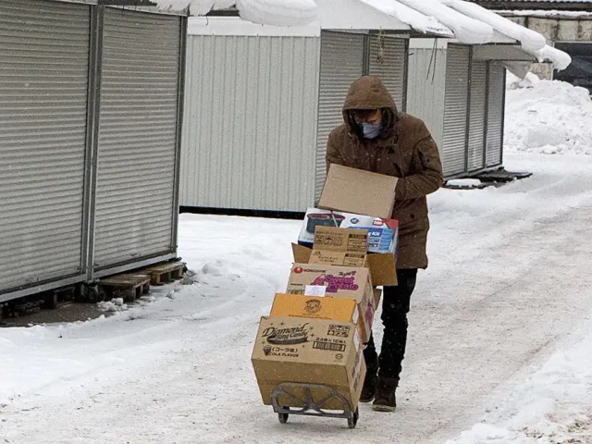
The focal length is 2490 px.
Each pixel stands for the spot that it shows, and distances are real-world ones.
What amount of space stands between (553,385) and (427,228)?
1576mm

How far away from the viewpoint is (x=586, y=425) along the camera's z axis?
13933mm

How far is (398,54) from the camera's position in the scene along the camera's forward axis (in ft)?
124

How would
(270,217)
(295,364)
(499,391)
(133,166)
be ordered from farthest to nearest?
(270,217)
(133,166)
(499,391)
(295,364)

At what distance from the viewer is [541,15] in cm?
6760

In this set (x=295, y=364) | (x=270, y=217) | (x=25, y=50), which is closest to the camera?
(x=295, y=364)

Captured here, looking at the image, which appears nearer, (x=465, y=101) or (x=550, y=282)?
(x=550, y=282)

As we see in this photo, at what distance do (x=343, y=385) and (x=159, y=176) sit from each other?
11.0 m

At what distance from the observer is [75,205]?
68.7 ft

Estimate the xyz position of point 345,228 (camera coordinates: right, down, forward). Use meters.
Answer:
(0.28, 0.03, 13.88)

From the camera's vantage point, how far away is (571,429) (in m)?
13.6

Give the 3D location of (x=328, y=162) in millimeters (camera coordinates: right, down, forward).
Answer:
(191, -348, 14529)

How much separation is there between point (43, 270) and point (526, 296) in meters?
4.94

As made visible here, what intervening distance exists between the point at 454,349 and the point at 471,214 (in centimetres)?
1741

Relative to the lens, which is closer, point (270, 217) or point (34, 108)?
point (34, 108)

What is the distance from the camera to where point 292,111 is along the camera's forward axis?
32992 mm

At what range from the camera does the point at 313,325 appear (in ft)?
43.3

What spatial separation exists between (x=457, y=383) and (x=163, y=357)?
2.21 m

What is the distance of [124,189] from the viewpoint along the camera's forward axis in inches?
883

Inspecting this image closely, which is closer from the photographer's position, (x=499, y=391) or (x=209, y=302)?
(x=499, y=391)

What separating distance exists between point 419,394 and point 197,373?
163 centimetres

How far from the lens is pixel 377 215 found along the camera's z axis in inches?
548

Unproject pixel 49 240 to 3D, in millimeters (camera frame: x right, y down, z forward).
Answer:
(-1999, 146, 20216)
